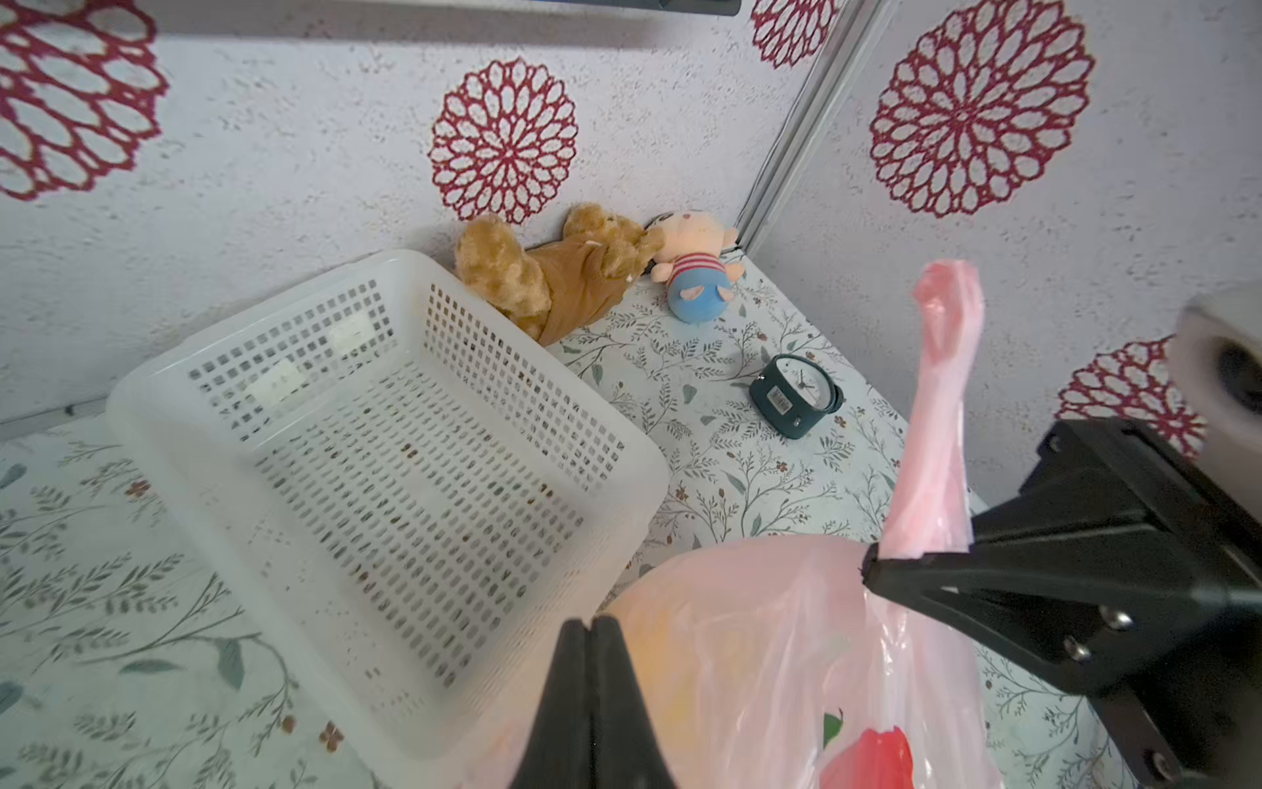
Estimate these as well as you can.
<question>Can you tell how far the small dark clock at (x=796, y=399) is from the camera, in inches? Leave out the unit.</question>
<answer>20.1</answer>
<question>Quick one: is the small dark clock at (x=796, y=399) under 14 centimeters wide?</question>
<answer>yes</answer>
